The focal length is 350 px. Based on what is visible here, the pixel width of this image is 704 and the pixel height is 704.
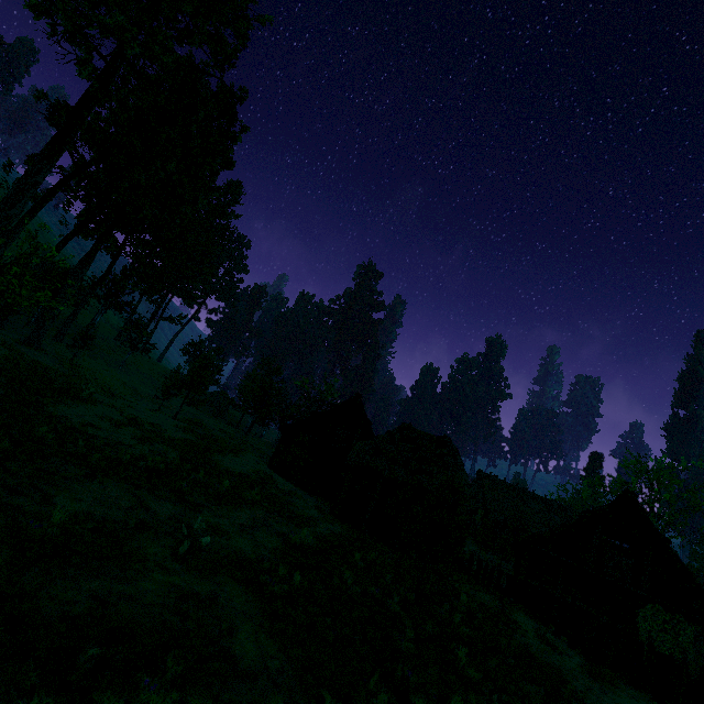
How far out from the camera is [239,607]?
5.83 metres

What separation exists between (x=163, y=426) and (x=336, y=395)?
38422mm

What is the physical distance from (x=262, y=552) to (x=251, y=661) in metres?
4.13

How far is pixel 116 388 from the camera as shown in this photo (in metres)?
33.6

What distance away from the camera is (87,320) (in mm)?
54469

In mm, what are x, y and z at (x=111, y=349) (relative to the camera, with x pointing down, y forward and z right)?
(-354, 45250, -30897)

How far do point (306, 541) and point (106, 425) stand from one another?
10374 millimetres

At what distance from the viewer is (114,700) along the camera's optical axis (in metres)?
3.24

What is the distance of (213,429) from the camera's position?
34.2m

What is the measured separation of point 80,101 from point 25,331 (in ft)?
78.1

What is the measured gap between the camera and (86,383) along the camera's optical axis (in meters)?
26.2

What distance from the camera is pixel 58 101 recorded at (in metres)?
23.5

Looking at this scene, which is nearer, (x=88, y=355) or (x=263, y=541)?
(x=263, y=541)

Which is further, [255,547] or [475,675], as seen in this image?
[255,547]

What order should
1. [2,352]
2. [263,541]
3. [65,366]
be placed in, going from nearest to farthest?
1. [263,541]
2. [2,352]
3. [65,366]

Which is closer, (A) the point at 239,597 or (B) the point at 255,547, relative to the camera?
(A) the point at 239,597

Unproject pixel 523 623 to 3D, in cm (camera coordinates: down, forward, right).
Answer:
(932, 1210, 588)

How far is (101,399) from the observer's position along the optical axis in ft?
65.8

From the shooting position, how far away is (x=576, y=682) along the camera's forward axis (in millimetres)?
8844

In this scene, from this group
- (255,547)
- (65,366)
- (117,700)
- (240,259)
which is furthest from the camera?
(240,259)

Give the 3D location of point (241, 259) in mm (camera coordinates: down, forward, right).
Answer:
(-19128, 72438, -22750)

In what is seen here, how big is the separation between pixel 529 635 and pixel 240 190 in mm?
66845

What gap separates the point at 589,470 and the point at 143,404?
8143cm
